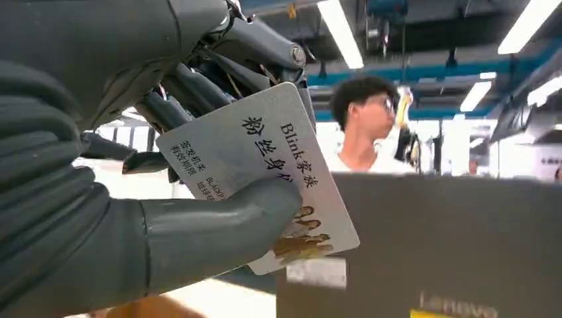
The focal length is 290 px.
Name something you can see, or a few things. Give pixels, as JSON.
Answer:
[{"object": "white card", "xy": [265, 166]}]

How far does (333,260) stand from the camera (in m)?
0.309

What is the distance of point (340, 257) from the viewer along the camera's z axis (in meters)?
0.307

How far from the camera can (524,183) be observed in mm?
260
